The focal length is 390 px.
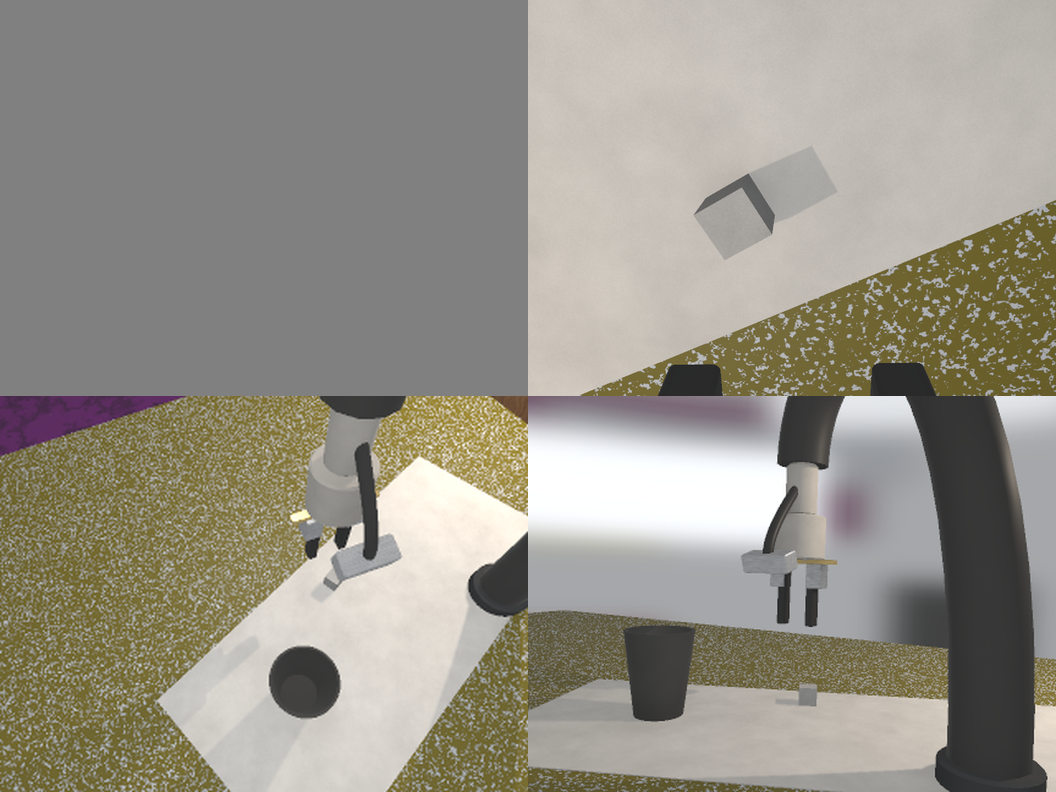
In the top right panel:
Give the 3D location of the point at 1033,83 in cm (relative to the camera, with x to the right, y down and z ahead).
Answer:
(10.4, -5.0, 16.9)

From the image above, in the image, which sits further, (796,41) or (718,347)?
(718,347)

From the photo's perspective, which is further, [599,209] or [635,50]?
[599,209]

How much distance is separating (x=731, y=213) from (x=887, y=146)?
7.6cm

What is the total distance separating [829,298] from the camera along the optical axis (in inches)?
7.98

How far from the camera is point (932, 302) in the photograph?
203 millimetres

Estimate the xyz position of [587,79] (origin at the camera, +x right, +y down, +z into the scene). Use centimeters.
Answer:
(-8.9, -5.1, 17.0)

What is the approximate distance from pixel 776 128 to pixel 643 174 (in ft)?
0.216

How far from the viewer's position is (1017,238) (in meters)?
0.192

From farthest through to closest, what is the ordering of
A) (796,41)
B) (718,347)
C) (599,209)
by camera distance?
(718,347) > (599,209) > (796,41)

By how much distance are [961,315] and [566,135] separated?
0.214 m

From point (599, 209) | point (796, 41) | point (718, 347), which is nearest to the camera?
point (796, 41)

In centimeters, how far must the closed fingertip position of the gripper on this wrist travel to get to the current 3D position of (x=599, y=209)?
14.1

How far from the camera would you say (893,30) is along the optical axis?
6.41 inches

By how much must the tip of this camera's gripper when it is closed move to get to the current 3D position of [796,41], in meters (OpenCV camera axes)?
(0.001, -0.110, 0.075)

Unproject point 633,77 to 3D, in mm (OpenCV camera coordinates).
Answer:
(-69, -52, 169)

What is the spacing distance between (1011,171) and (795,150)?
10.0 centimetres

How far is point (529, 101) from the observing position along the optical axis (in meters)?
0.173

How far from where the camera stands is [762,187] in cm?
18.4

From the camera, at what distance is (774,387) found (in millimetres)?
220

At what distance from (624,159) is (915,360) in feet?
0.601

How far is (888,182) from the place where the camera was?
183 millimetres

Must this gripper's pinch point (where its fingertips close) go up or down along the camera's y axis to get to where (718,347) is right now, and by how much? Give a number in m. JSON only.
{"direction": "down", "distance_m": 0.037}

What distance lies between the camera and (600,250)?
0.638 ft

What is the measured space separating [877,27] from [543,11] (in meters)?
0.139
